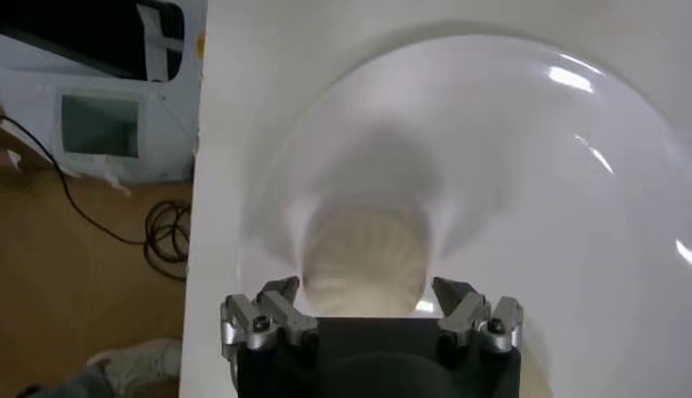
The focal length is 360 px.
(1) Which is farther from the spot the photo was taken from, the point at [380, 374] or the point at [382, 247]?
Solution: the point at [382, 247]
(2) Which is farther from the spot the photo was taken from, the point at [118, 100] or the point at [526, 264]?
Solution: the point at [118, 100]
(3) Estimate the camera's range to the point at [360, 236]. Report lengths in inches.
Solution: 9.3 in
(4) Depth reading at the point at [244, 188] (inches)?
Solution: 10.0 in
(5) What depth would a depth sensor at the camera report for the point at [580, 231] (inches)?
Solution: 9.8 in
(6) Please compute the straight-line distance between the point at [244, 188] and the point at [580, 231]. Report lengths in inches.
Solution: 9.5 in
